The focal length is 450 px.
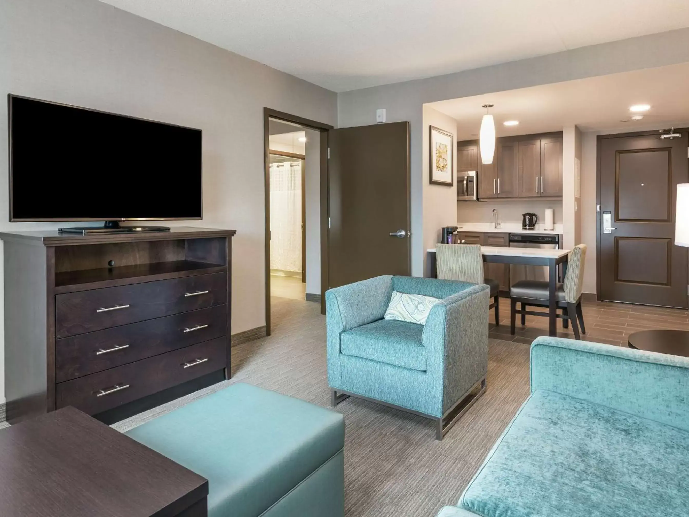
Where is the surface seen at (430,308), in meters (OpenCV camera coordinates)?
(0.45, 0.26, 2.29)

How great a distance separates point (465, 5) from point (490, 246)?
370cm

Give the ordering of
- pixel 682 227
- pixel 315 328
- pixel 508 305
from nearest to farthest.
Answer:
pixel 682 227 < pixel 315 328 < pixel 508 305

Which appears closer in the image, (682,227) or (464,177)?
(682,227)

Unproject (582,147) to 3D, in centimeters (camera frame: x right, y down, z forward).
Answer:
(310, -144, 572)

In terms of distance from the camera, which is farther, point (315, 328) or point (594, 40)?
point (315, 328)

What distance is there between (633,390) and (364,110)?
13.1ft

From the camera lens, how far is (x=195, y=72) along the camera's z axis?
137 inches

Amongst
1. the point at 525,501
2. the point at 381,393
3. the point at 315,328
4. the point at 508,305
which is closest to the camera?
the point at 525,501

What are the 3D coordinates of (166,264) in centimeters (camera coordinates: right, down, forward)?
(-120, 4, 307)

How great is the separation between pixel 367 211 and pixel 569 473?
12.3 ft

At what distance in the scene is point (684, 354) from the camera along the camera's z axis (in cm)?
180

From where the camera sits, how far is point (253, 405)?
1.65 m

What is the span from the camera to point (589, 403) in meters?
1.54

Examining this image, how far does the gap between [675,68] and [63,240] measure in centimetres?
418

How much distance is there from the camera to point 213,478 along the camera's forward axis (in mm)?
1222

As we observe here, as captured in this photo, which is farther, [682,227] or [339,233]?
[339,233]

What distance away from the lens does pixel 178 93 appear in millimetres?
3366

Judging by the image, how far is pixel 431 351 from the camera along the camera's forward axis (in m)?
2.19

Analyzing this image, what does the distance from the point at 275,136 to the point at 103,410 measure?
498 centimetres

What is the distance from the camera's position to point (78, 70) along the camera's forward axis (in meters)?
2.80

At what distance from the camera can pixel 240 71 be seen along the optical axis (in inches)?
151

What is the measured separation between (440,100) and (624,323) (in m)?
2.98
